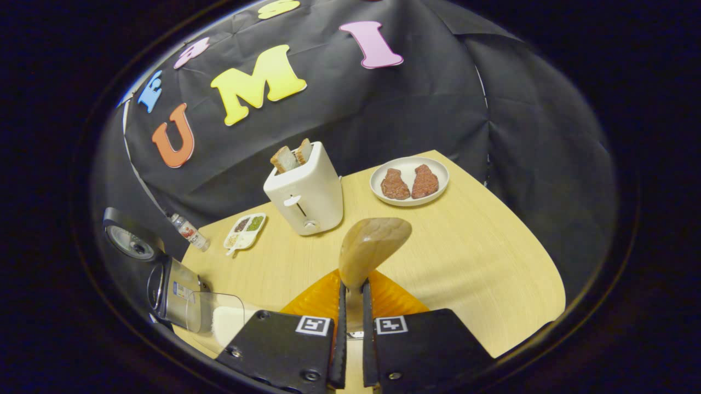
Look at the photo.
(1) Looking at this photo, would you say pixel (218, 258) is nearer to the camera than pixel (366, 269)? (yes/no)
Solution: No.
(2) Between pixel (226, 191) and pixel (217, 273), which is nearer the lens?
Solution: Pixel (217, 273).
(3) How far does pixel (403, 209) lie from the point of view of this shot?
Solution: 381 mm.
